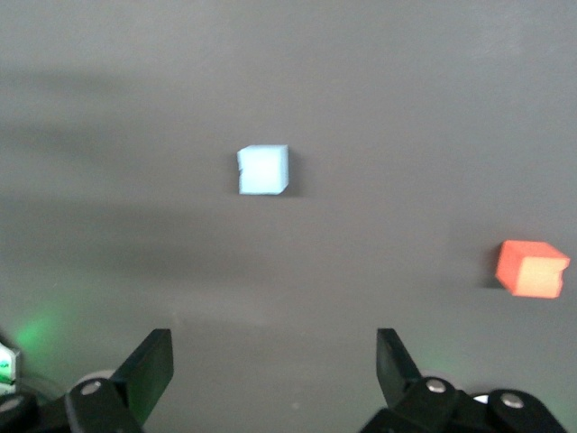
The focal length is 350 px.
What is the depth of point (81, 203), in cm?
59.5
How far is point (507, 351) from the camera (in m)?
0.595
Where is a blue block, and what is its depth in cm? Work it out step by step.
Position in the image: (263, 169)
Endpoints: (239, 170), (288, 170)
Size in the image = 288 - 239 = 49 px
True size ≈ 7.2 cm
Depth = focal length × true size / size in the image = 350 × 7.2 / 49 = 51.4 cm
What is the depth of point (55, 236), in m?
0.620
